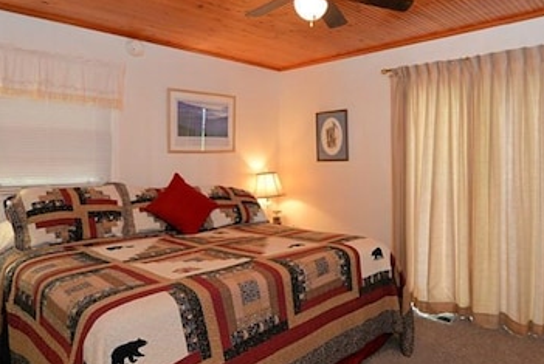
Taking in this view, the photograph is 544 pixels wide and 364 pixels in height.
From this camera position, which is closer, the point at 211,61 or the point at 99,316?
the point at 99,316

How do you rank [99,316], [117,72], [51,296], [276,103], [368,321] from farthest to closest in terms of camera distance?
[276,103] → [117,72] → [368,321] → [51,296] → [99,316]

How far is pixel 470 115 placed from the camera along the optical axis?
331 cm

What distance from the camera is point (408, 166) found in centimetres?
377

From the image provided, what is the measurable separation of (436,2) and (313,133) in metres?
2.15

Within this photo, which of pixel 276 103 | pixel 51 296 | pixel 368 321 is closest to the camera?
pixel 51 296

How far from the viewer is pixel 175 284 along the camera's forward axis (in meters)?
2.11

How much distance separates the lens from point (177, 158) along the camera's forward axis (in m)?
4.36

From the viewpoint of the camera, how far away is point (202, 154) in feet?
14.9

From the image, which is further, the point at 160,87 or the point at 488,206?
the point at 160,87

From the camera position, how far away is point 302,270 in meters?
2.46

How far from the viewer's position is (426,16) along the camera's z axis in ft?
10.2

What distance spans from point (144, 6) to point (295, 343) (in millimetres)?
2529

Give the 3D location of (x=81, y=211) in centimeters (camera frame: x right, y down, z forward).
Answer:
(-133, 20, 330)

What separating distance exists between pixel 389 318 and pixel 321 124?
2345 millimetres

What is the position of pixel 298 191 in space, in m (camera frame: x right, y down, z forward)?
(0.33, 0.10, 4.95)

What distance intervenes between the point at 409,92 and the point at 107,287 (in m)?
2.89

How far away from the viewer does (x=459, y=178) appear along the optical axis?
3.40m

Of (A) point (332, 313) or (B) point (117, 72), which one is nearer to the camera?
(A) point (332, 313)

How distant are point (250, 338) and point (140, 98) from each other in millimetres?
2707

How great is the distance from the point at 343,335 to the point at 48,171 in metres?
2.62

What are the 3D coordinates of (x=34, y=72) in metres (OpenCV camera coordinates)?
(-1.77, -0.85, 3.50)

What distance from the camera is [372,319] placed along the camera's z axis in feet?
9.14
